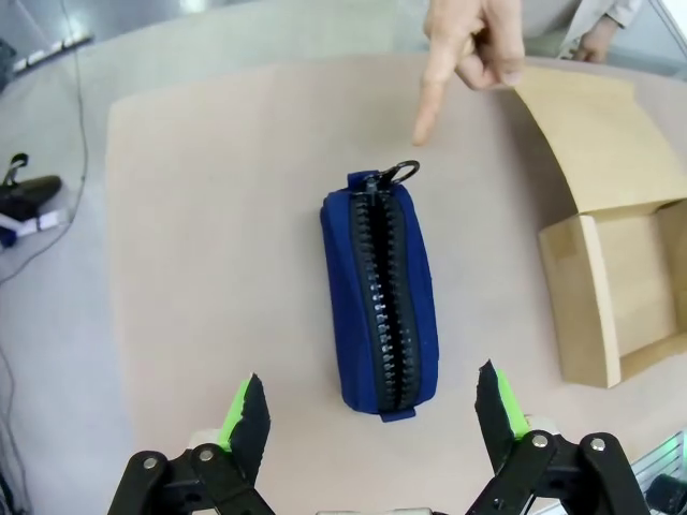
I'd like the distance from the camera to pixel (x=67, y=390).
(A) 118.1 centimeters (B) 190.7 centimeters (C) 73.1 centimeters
A
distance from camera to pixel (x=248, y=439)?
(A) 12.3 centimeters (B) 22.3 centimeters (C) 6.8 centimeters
A
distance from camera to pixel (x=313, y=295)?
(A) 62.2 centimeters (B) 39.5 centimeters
B
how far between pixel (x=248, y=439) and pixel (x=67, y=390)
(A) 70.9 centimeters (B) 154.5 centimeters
B
